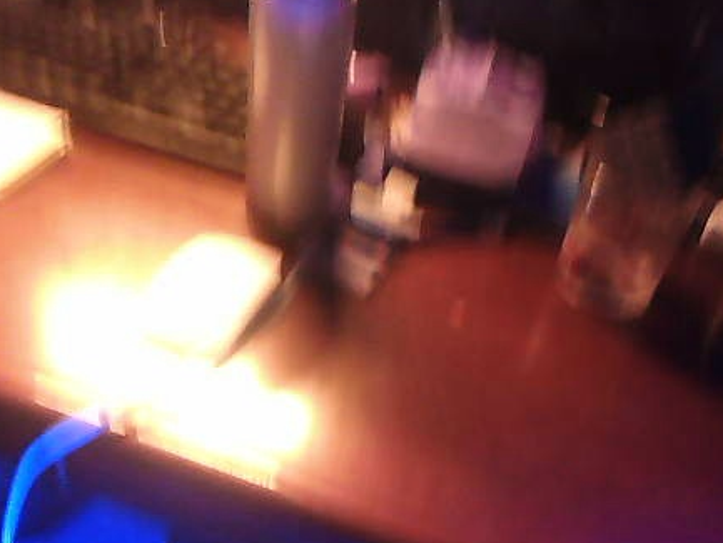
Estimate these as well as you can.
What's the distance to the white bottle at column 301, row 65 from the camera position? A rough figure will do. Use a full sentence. In this image, the depth of the white bottle at column 301, row 65 is roughly 49 centimeters.
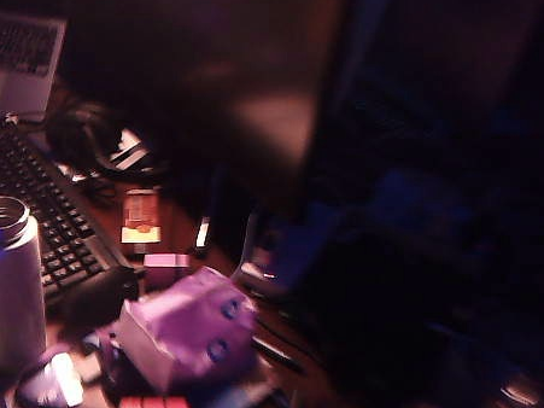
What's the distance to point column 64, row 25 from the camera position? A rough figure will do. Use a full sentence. In this image, the depth of point column 64, row 25 is roughly 109 centimeters.
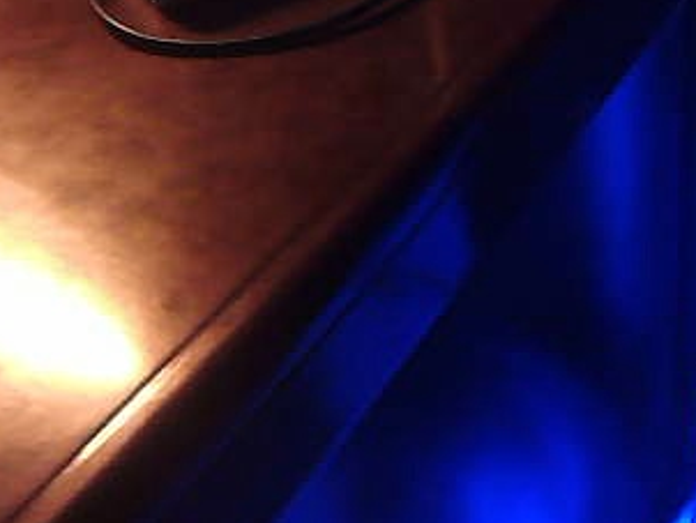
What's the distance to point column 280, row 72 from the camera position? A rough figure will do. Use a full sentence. In this image, the depth of point column 280, row 72 is roughly 37 centimeters.
